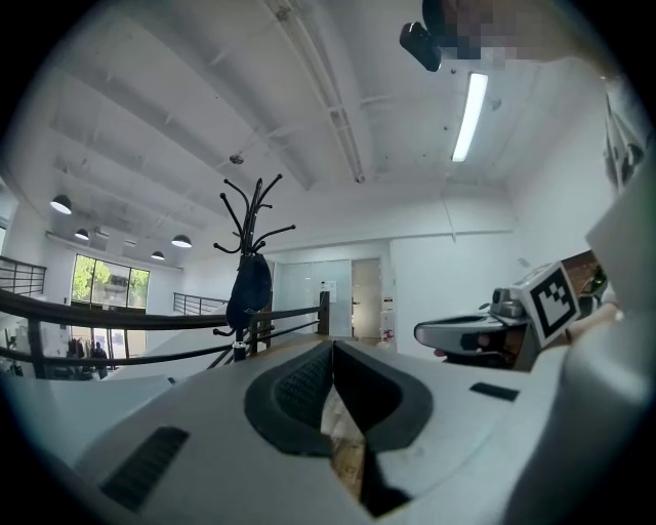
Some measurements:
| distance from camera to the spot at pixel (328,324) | 8.9 ft. |
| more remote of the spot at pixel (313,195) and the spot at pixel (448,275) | The spot at pixel (313,195). |
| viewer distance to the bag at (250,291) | 1.7 ft. |
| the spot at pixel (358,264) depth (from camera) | 15.2 ft. |
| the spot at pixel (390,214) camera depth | 8.7 ft. |
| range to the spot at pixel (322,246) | 10.2 ft. |
